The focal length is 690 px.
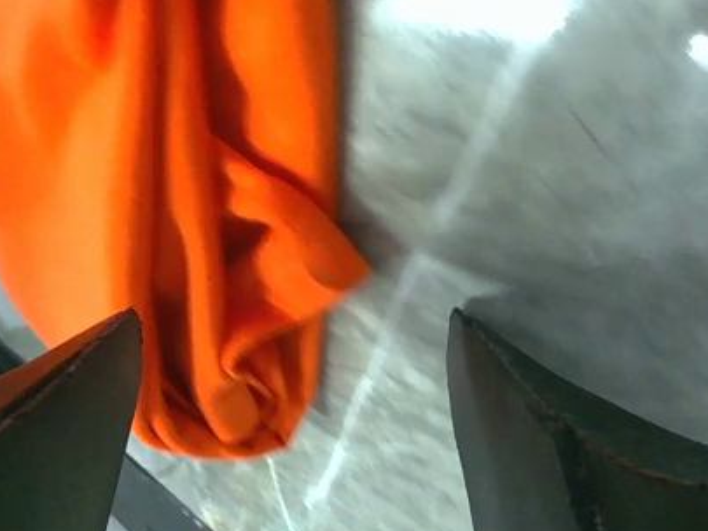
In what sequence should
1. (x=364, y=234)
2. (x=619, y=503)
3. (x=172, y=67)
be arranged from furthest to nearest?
(x=364, y=234) > (x=172, y=67) > (x=619, y=503)

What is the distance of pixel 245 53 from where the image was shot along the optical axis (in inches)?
5.27

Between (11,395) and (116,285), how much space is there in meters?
0.071

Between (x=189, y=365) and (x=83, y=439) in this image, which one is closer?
(x=83, y=439)

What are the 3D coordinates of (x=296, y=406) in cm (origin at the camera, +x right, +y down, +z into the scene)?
(-1.6, 3.9, 19.4)

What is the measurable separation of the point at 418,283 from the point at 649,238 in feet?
0.179

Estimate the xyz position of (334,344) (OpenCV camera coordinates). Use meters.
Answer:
(-0.006, 0.022, 0.192)

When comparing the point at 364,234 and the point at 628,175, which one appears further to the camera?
the point at 364,234

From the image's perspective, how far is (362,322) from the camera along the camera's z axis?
6.97 inches

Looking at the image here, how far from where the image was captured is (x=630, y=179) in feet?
0.356

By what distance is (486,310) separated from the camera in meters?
0.145

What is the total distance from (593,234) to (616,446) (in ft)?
0.156

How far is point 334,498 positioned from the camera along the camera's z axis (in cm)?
24.4

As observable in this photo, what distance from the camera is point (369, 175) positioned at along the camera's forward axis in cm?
14.7

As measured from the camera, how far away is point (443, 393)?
0.169 m

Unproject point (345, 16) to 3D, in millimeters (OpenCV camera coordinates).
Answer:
(-2, -47, 129)

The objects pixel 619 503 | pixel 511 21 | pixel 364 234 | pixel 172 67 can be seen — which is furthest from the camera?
pixel 364 234

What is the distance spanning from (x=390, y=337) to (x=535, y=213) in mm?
60

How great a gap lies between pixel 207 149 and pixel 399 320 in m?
0.060

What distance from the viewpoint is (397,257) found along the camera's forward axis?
155 mm

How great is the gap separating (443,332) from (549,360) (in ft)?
0.086

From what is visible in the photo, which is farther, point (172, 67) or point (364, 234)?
point (364, 234)

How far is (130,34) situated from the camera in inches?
5.18
